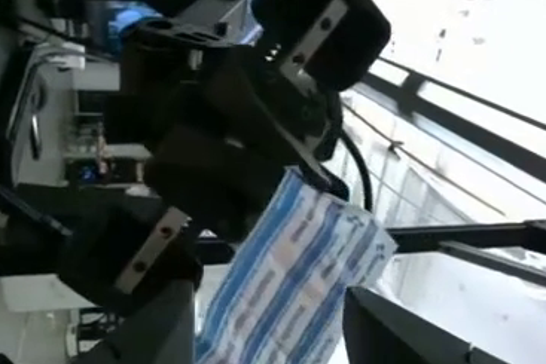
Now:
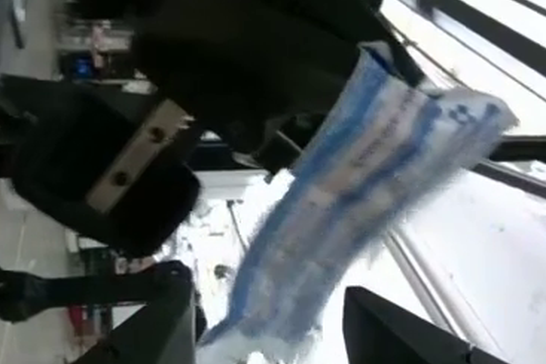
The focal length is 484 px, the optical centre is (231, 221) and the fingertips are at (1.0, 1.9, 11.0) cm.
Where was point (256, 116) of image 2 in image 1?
[240, 217]
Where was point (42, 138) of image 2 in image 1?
[83, 238]
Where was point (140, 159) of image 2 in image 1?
[154, 251]
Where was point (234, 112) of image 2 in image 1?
[222, 214]
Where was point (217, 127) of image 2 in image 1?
[212, 226]
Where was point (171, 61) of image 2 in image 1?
[174, 181]
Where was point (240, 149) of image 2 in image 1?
[228, 240]
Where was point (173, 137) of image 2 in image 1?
[177, 233]
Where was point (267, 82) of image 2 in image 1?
[246, 195]
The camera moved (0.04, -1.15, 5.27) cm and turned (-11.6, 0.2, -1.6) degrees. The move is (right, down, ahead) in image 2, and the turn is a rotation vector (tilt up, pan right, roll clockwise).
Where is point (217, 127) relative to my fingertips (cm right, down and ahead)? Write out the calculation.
In image 1: (212, 226)
Lens distortion: small
Without the rotation = (212, 226) rotated by (11.6, -0.2, 1.6) degrees = (211, 126)
Disparity in x = 211 - 217 = -6 px, too small to triangulate
Depth by eye ≈ 15.6 cm
Right of the camera = (x - centre x) · depth / focal length = (217 - 231) · 15.6 / 484 = -0.5 cm
Down from the camera = (y - centre y) · depth / focal length = (127 - 221) · 15.6 / 484 = -3.0 cm
Offset = (right, down, depth) - fingertips = (-0.5, -3.0, 15.6) - (1.0, 1.9, 11.0) = (-1.5, -4.9, 4.6) cm
Would the fingertips close on that exact spot? no
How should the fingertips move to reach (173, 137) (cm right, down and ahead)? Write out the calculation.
In image 1: (177, 233)
Lens distortion: small
Without the rotation = (177, 233) rotated by (11.6, -0.2, 1.6) degrees = (175, 133)
Disparity in y = 133 - 137 = -4 px, too small to triangulate
Depth by eye ≈ 17.0 cm
Right of the camera = (x - centre x) · depth / focal length = (173 - 231) · 17.0 / 484 = -2.0 cm
Down from the camera = (y - centre y) · depth / focal length = (137 - 221) · 17.0 / 484 = -3.0 cm
Offset = (right, down, depth) - fingertips = (-2.0, -3.0, 17.0) - (1.0, 1.9, 11.0) = (-3.0, -4.9, 6.0) cm
Would the fingertips close on that exact spot? no
